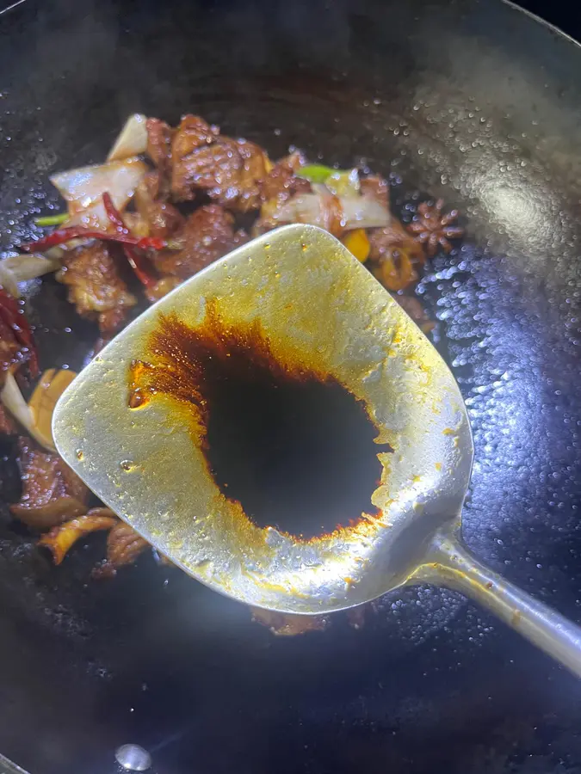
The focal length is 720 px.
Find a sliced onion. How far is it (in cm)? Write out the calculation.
Pixel: (321, 211)
Opposite edges: (278, 209), (389, 214)
Size in pixels = √((389 − 278)² + (214 − 209)²) = 111 px
True size ≈ 4.7 cm
Distance from the camera = focal length × true size ÷ size in pixels = 720 × 4.7 ÷ 111 = 30.5 cm
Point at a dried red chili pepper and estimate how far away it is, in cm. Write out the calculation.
Pixel: (93, 235)
Opposite edges: (21, 245), (165, 242)
Size in pixels = √((165 − 21)² + (245 − 242)²) = 144 px
True size ≈ 5.9 cm
Distance from the camera = focal length × true size ÷ size in pixels = 720 × 5.9 ÷ 144 = 29.5 cm
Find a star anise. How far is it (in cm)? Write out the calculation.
Pixel: (435, 227)
Opposite edges: (418, 206), (451, 248)
Size in pixels = √((451 − 418)² + (248 − 206)²) = 53 px
True size ≈ 2.3 cm
Distance from the camera = focal length × true size ÷ size in pixels = 720 × 2.3 ÷ 53 = 31.2 cm
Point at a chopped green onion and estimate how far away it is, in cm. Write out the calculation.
Pixel: (332, 179)
Opposite edges: (298, 169), (358, 186)
Size in pixels = √((358 − 298)² + (186 − 169)²) = 62 px
True size ≈ 2.7 cm
Distance from the camera = focal length × true size ÷ size in pixels = 720 × 2.7 ÷ 62 = 31.4 cm
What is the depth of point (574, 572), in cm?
28.7
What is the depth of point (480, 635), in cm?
28.4
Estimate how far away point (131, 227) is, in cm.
29.7
